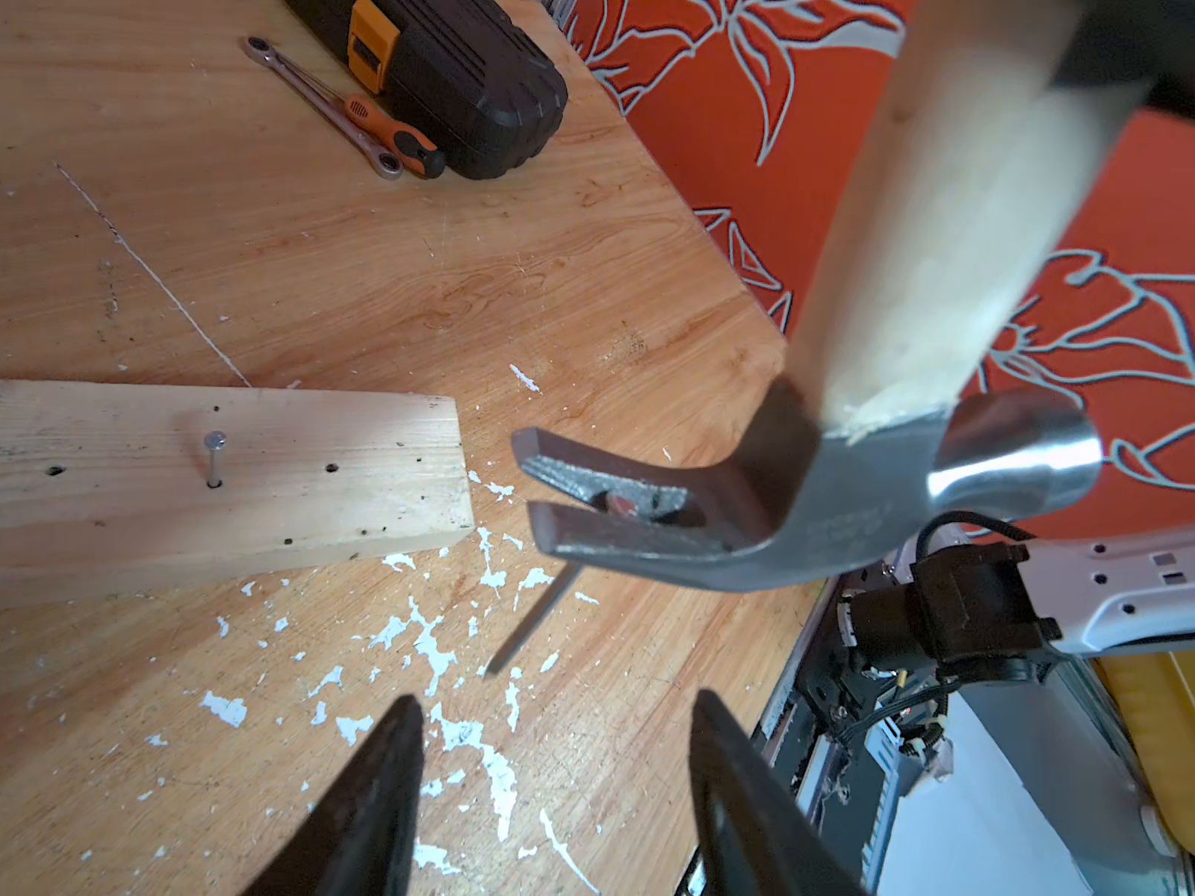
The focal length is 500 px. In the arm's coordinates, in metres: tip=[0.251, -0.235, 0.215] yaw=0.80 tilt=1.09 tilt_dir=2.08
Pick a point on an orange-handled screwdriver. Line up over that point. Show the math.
Orange-handled screwdriver: pixel (390, 135)
Going straight down, the gripper lands at: (357, 744)
Gap right in the image ≈ -0.059 m, after correcting for the viewing angle (in raw pixels, the point is right of the landing spot)
Gap up in the image ≈ 0.396 m
Image right, in the arm's axes = (cos(yaw), sin(yaw)) = (cos(0.80), sin(0.80)) = (0.697, 0.717)
Image up, in the arm's axes = (-sin(yaw), cos(yaw)) = (-0.717, 0.697)
Move = gap right · image right + gap up · image up = -0.059 · (0.697, 0.717) + 0.396 · (-0.717, 0.697) = (-0.325, 0.234) m
Goal = tip + move = (0.251, -0.235) + (-0.325, 0.234) = (-0.074, -0.001) m
Distance to move = √((-0.325)² + 0.234²) = 0.400 m
Lined up before moving (within 0.02 m)? 0.400 ≥ 0.02, so no
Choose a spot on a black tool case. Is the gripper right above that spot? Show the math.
Black tool case: pixel (467, 77)
Going straight down, the gripper lands at: (357, 744)
Gap right in the image ≈ -0.016 m, after correcting for the viewing angle (in raw pixels, the point is right of the landing spot)
Gap up in the image ≈ 0.432 m
Image right, in the arm's axes = (cos(yaw), sin(yaw)) = (cos(0.80), sin(0.80)) = (0.697, 0.717)
Image up, in the arm's axes = (-sin(yaw), cos(yaw)) = (-0.717, 0.697)
Move = gap right · image right + gap up · image up = -0.016 · (0.697, 0.717) + 0.432 · (-0.717, 0.697) = (-0.321, 0.290) m
Goal = tip + move = (0.251, -0.235) + (-0.321, 0.290) = (-0.070, 0.055) m
Distance to move = √((-0.321)² + 0.290²) = 0.433 m
Lined up (within 0.02 m)? 0.433 ≥ 0.02, so no
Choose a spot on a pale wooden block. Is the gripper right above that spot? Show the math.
Pale wooden block: pixel (196, 497)
Going straight down, the gripper lands at: (357, 744)
Gap right in the image ≈ -0.091 m
Gap up in the image ≈ 0.084 m
Image right, in the arm's axes = (cos(yaw), sin(yaw)) = (cos(0.80), sin(0.80)) = (0.697, 0.717)
Image up, in the arm's axes = (-sin(yaw), cos(yaw)) = (-0.717, 0.697)
Move = gap right · image right + gap up · image up = -0.091 · (0.697, 0.717) + 0.084 · (-0.717, 0.697) = (-0.124, -0.007) m
Goal = tip + move = (0.251, -0.235) + (-0.124, -0.007) = (0.127, -0.242) m
Distance to move = √((-0.124)² + (-0.007)²) = 0.124 m
Lined up (within 0.02 m)? 0.124 ≥ 0.02, so no
